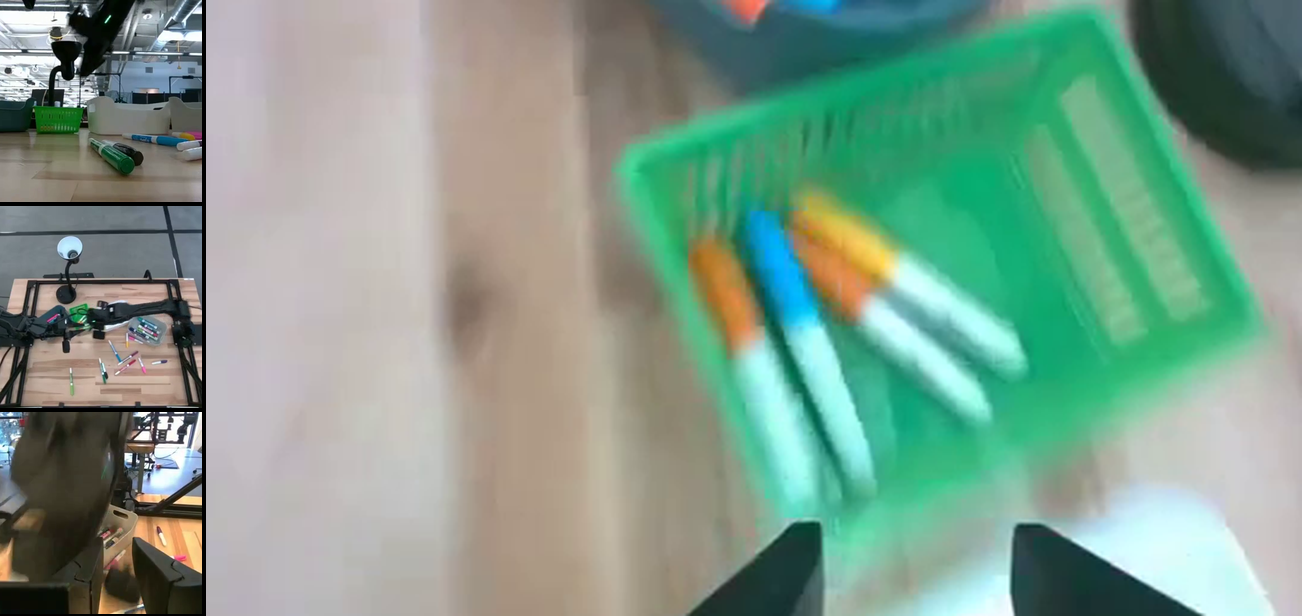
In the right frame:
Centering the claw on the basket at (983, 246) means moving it 3.7 centimetres to the right and 1.7 centimetres up.
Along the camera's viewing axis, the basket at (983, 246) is 26.5 centimetres out.
